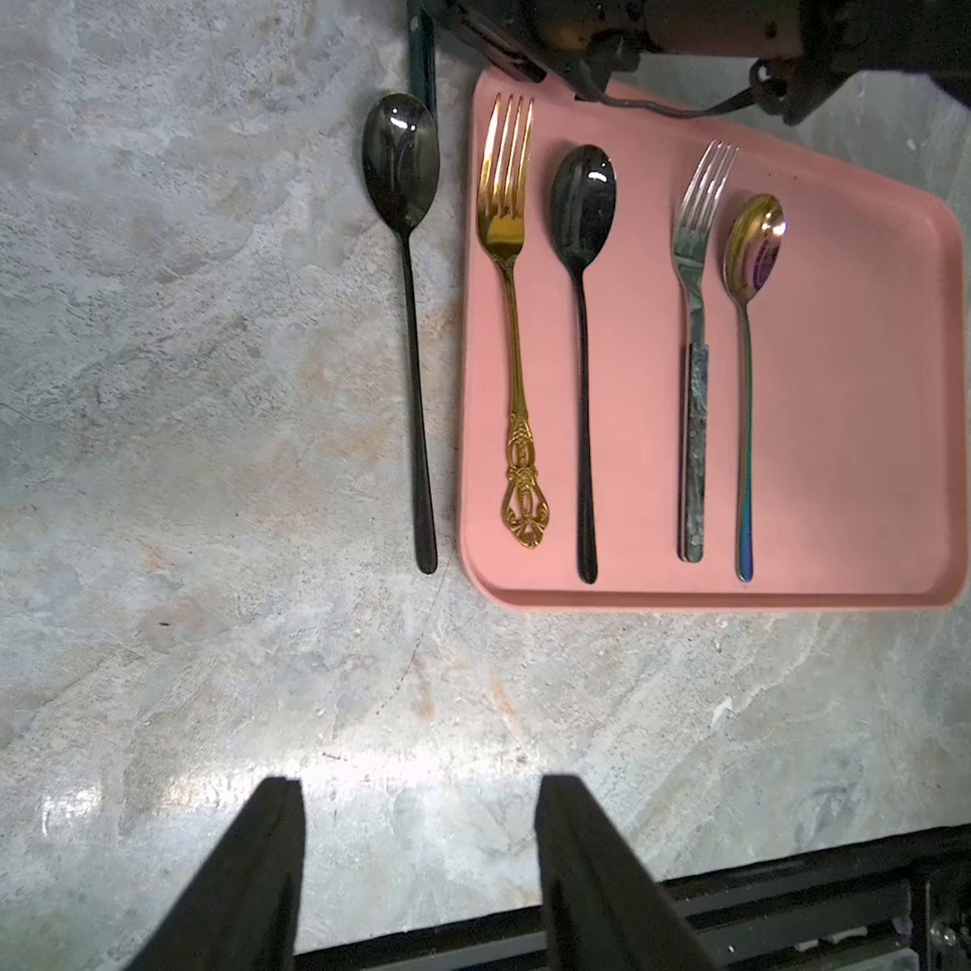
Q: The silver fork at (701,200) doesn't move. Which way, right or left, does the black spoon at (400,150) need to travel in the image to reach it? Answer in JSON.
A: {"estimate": "right"}
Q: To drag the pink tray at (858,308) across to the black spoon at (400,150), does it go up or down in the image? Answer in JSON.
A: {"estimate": "up"}
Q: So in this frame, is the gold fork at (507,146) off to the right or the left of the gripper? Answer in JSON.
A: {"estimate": "right"}
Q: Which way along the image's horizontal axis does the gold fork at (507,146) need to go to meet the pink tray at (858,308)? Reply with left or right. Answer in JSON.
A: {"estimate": "right"}
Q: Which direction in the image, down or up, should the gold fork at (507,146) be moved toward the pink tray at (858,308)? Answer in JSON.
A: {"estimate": "down"}
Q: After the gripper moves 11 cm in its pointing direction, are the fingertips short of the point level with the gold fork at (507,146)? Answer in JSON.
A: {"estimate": true}
